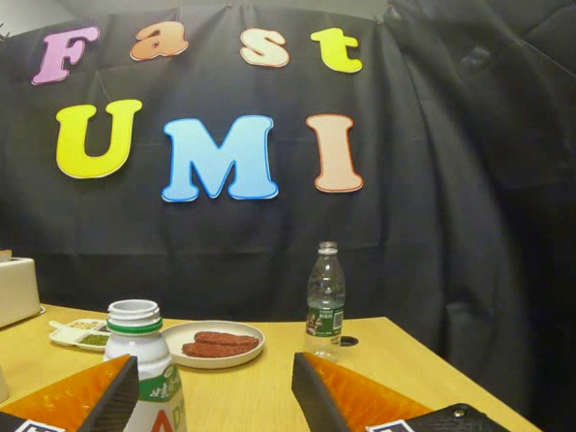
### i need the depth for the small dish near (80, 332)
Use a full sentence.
Along the camera's viewing axis, the small dish near (80, 332) is 477mm out.

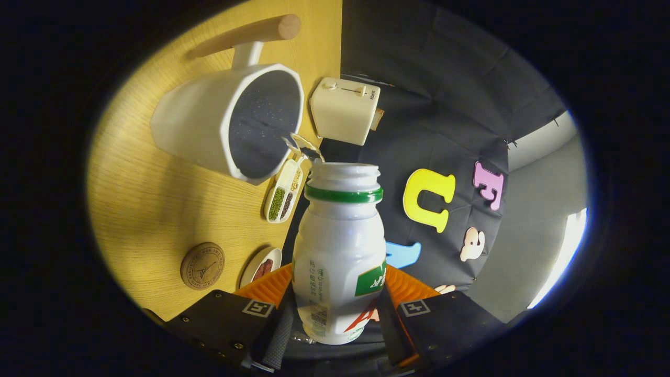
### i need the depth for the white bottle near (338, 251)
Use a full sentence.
Along the camera's viewing axis, the white bottle near (338, 251) is 78mm out.

